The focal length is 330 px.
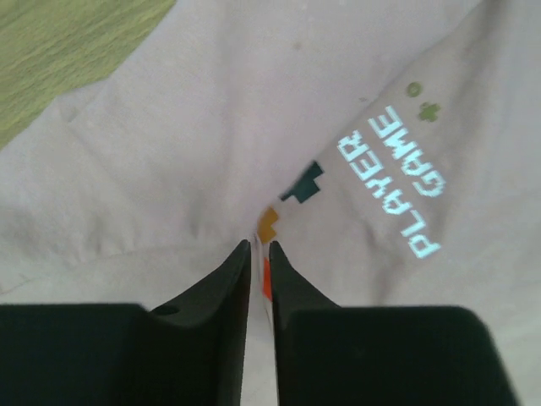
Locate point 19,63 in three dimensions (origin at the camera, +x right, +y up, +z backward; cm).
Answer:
(-13.1, 7.5, -17.0)

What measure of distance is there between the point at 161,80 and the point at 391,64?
0.116 m

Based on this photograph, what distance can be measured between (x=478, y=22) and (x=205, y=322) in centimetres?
18.5

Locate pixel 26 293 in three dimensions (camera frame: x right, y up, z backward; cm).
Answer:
(-14.5, -5.1, -19.3)

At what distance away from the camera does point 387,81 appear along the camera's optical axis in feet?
0.545

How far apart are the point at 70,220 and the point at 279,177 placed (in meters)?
0.119

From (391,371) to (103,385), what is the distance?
1.08 inches

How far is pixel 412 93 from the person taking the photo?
0.549ft

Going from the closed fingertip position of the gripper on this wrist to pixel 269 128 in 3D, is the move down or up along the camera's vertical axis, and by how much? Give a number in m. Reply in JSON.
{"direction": "up", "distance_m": 0.059}

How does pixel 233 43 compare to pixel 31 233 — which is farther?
pixel 31 233

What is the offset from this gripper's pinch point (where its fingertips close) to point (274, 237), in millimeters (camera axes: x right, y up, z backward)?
(7, 2, -39)

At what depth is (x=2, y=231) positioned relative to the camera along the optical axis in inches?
7.31

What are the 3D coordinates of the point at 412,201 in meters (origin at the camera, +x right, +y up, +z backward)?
(0.077, 0.003, -0.180)

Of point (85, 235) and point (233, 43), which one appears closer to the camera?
point (233, 43)

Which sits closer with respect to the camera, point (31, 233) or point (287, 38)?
point (287, 38)

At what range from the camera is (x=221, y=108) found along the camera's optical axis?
0.559ft

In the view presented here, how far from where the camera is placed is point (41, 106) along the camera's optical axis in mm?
174

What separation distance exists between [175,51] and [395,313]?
0.168 m

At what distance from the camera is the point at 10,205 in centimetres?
18.3

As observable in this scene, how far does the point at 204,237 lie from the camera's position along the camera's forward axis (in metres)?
0.183

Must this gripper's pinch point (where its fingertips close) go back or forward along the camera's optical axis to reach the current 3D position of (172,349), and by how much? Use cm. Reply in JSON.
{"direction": "back", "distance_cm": 10.2}

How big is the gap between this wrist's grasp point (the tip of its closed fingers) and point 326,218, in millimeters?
52

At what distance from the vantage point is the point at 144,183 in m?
0.178

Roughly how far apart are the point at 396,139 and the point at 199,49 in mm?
110

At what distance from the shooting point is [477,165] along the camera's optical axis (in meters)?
0.174
